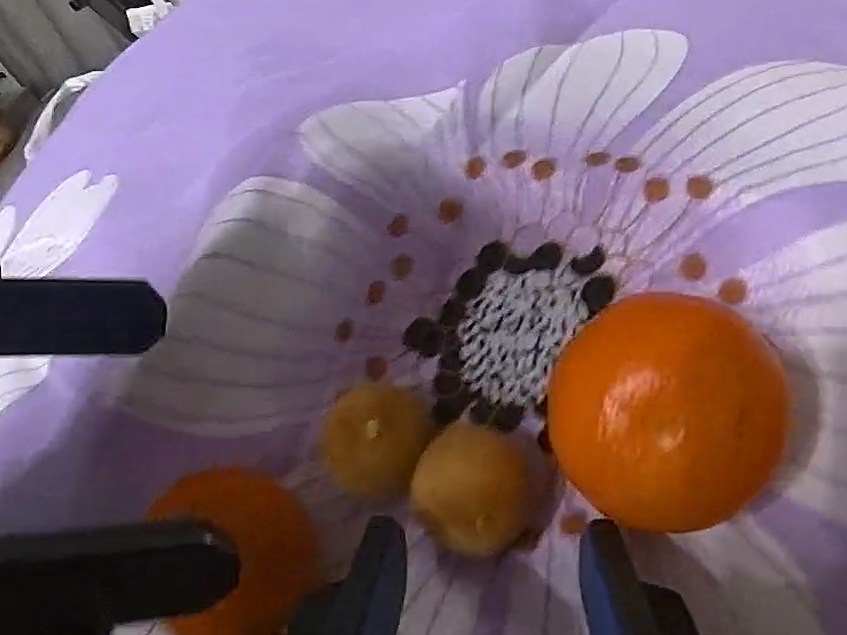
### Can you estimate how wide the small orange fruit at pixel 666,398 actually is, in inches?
Maybe 1.7 in.

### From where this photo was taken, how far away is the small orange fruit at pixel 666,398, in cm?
Roughly 9.9 cm from the viewpoint.

